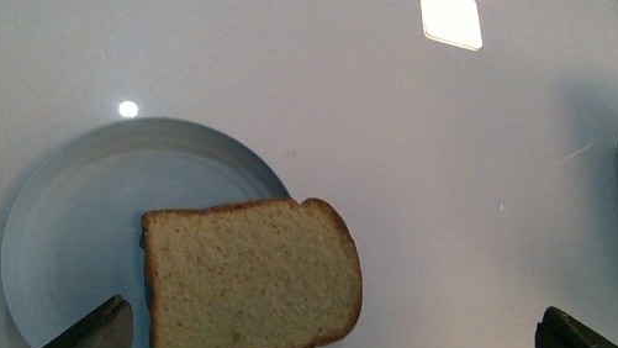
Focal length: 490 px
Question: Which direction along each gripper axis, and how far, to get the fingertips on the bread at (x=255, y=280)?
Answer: Left 1.1 in; down 4.9 in; forward 6.9 in.

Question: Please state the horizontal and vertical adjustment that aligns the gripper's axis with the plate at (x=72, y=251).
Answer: Left 5.9 in; down 4.4 in.

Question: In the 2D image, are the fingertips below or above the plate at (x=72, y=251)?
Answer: Below.

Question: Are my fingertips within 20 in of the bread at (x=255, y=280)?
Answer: Yes.

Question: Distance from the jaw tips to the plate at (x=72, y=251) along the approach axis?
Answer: 7.5 in.

